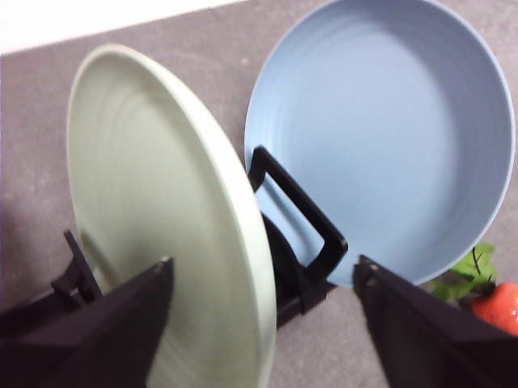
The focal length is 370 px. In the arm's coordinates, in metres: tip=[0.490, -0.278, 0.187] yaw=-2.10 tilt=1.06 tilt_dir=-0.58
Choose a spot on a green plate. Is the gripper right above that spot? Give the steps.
Green plate: pixel (165, 210)
Spot straight below the gripper: (264, 271)
Error right in the image ~ -0.054 m
Error up in the image ~ 0.068 m
Image right, in the arm's axes = (cos(yaw), sin(yaw)) = (cos(-2.10), sin(-2.10)) = (-0.505, -0.863)
Image up, in the arm's axes = (-sin(yaw), cos(yaw)) = (0.863, -0.505)
Move = error right * image right + error up * image up = -0.054 * (-0.505, -0.863) + 0.068 * (0.863, -0.505) = (0.086, 0.012) m
Goal = tip + move = (0.490, -0.278) + (0.086, 0.012) = (0.576, -0.266) m
Length of the move = sqrt(0.086**2 + 0.012**2) = 0.087 m
Lined up (within 0.02 m)? 0.087 >= 0.02, so no
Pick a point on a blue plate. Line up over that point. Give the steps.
Blue plate: pixel (381, 132)
Spot straight below the gripper: (264, 271)
Error right in the image ~ 0.091 m
Error up in the image ~ 0.141 m
Image right, in the arm's axes = (cos(yaw), sin(yaw)) = (cos(-2.10), sin(-2.10)) = (-0.505, -0.863)
Image up, in the arm's axes = (-sin(yaw), cos(yaw)) = (0.863, -0.505)
Move = error right * image right + error up * image up = 0.091 * (-0.505, -0.863) + 0.141 * (0.863, -0.505) = (0.076, -0.150) m
Goal = tip + move = (0.490, -0.278) + (0.076, -0.150) = (0.566, -0.428) m
Length of the move = sqrt(0.076**2 + (-0.150)**2) = 0.168 m
Already lined up (within 0.02 m)? 0.168 >= 0.02, so no
